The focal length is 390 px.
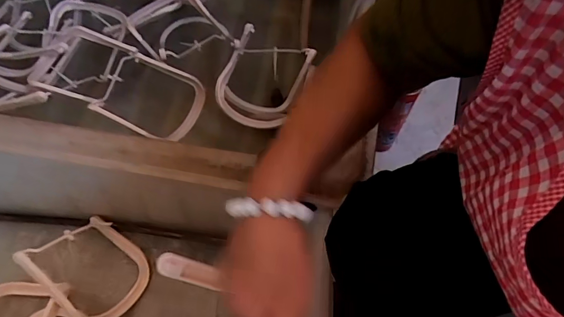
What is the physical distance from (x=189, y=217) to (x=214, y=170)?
7.61 inches

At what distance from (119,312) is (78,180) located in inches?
9.65

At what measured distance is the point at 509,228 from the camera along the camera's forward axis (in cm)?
22.2

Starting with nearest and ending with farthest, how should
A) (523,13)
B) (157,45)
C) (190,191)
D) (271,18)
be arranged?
(523,13) → (190,191) → (157,45) → (271,18)

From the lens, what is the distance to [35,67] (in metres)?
0.833

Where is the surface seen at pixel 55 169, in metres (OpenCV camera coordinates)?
(-0.385, 0.020, 0.638)

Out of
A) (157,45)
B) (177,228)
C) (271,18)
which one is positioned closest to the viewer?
(177,228)

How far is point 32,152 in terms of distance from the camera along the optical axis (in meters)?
0.603

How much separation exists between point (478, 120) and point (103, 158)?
534mm

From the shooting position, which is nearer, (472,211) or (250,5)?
(472,211)

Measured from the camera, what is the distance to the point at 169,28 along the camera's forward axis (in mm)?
932

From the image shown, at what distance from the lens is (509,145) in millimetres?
259

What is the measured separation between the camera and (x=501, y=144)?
26.5cm

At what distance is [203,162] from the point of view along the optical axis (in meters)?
0.593

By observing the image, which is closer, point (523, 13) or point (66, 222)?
point (523, 13)

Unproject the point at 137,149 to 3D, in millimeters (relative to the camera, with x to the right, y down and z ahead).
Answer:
(-229, -13, 599)

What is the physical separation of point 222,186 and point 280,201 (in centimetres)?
31.8

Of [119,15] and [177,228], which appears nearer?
[177,228]

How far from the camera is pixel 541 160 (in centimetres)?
21.8

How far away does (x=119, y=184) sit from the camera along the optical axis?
657mm

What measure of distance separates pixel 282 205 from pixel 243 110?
0.545 metres

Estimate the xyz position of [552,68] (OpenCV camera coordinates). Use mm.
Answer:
(139, -47, 207)

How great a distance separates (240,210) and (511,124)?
190mm
